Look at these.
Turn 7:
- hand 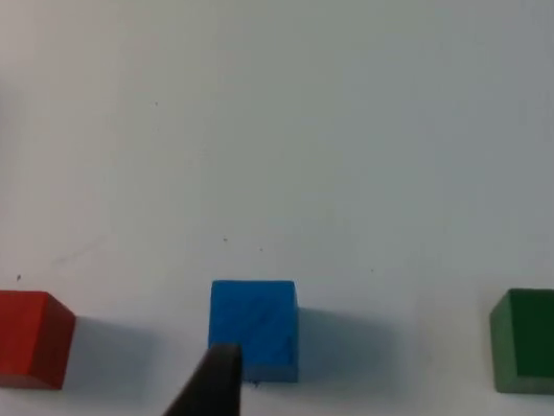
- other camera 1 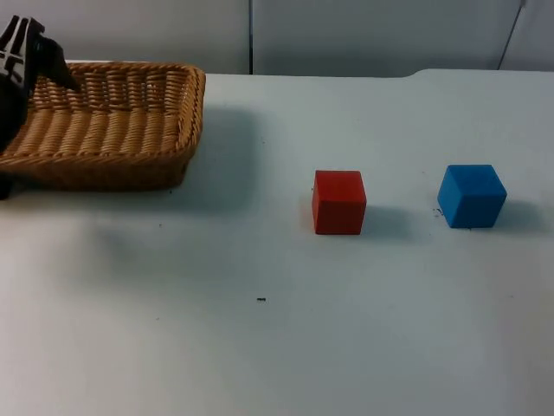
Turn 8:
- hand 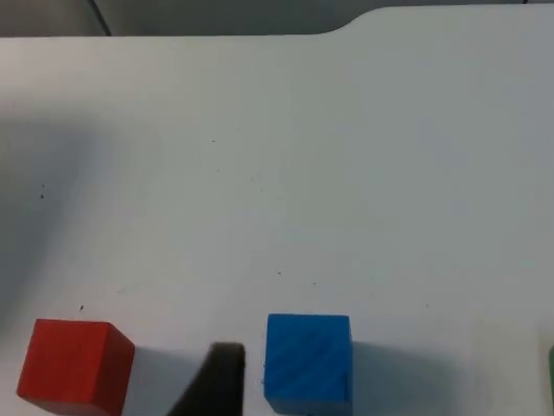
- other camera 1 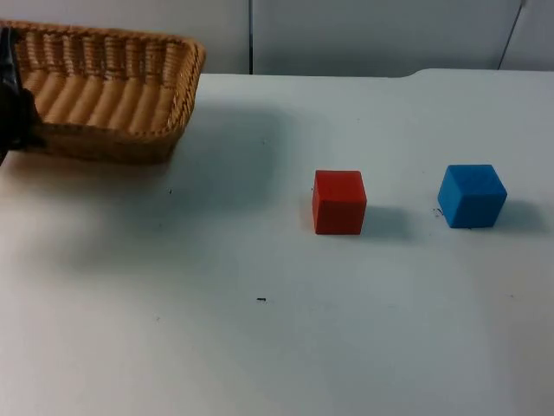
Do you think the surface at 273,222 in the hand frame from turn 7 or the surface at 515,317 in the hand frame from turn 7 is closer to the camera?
surface at 515,317 in the hand frame from turn 7

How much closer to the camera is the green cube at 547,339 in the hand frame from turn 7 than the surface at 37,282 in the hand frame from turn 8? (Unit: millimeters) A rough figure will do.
130

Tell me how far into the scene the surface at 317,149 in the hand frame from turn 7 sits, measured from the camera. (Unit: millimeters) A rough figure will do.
476

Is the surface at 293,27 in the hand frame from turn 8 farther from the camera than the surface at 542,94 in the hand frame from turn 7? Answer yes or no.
Yes.

